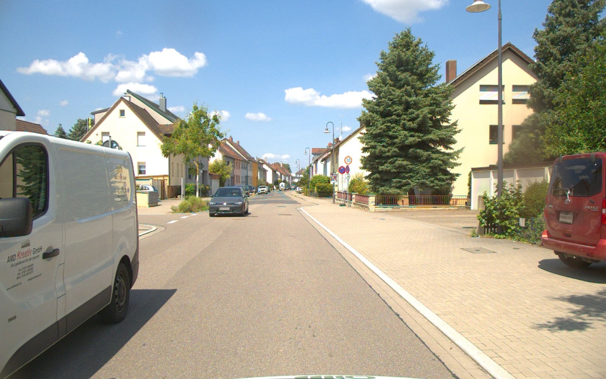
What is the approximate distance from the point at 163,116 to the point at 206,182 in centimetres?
1542

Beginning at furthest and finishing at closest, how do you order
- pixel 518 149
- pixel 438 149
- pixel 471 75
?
1. pixel 471 75
2. pixel 438 149
3. pixel 518 149

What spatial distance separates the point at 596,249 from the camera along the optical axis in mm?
7581

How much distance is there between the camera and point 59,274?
407 centimetres

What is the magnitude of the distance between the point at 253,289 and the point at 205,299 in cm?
89

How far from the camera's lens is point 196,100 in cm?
3491

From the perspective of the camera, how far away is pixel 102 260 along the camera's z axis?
508 centimetres

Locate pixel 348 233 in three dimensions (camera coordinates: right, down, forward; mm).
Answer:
(1340, 1474, 16758)

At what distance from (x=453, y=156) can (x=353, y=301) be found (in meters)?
31.7

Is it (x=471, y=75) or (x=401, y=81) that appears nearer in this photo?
(x=401, y=81)

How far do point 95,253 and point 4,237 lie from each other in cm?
164

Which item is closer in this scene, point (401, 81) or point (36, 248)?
point (36, 248)

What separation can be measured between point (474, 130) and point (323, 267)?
29925 millimetres

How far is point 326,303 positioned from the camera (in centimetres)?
701

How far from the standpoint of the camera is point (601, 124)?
14.0m

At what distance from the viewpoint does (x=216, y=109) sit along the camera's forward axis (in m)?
34.9

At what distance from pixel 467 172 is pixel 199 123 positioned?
1932cm

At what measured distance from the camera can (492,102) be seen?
36.9 metres

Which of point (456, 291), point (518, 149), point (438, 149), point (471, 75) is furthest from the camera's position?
point (471, 75)

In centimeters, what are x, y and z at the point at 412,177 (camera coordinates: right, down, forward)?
(630, -53, 3077)

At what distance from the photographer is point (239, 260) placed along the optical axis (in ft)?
34.9

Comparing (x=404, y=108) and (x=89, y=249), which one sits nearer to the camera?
(x=89, y=249)

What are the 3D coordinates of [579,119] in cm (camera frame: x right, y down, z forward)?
(769, -180, 1445)
